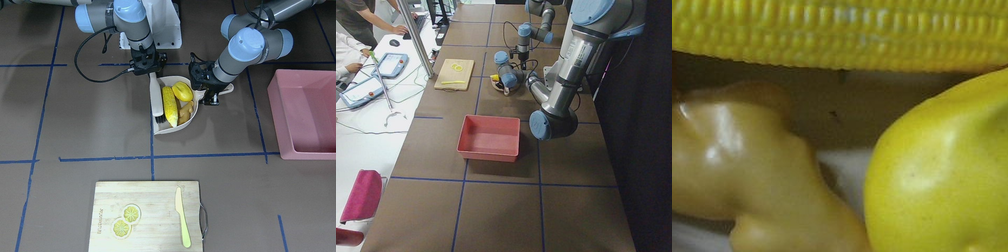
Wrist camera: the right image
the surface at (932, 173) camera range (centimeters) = 14.6
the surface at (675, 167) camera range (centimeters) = 15.7
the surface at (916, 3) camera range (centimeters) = 15.5
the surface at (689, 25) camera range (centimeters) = 14.2
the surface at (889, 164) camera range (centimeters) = 15.3
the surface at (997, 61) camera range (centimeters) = 17.1
